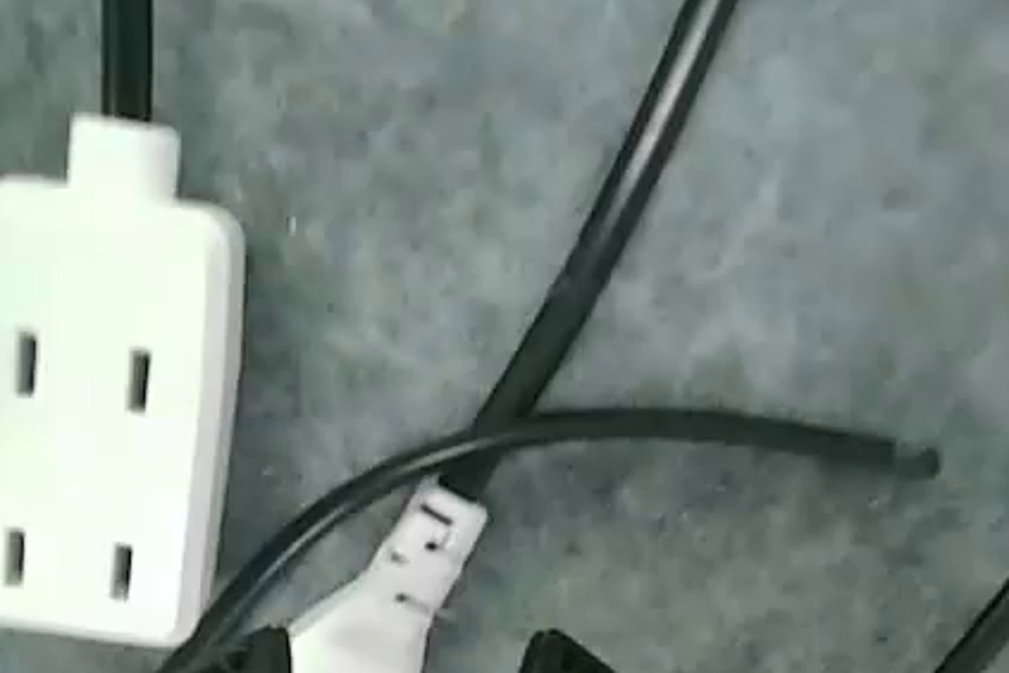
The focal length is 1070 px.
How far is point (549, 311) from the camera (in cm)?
13.0
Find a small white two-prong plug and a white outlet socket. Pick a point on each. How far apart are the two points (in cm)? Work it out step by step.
Small white two-prong plug: at (375, 650), depth ≈ 13.6 cm
White outlet socket: at (89, 449), depth ≈ 12.0 cm
Gap across the image ≈ 4.0 cm
Depth gap = 13.6 - 12.0 = 1.6 cm
Distance = √(gap across the image² + depth gap²) = √(4.0² + 1.6²) = 4.3 cm
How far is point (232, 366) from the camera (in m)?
0.128
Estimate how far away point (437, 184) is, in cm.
12.8
